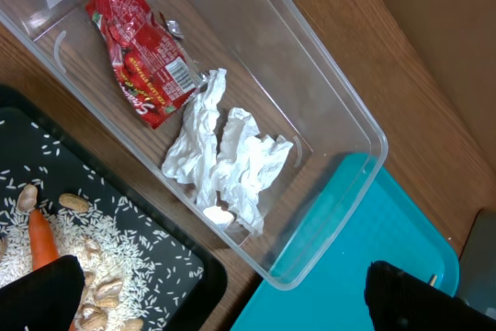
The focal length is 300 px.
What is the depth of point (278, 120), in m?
0.363
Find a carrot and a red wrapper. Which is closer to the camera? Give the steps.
Carrot: at (45, 254), depth ≈ 24.3 cm
Red wrapper: at (152, 69), depth ≈ 28.1 cm
Comparison: 24.3 < 28.1
Closer: carrot
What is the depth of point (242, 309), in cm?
33.9
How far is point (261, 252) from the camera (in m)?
0.349
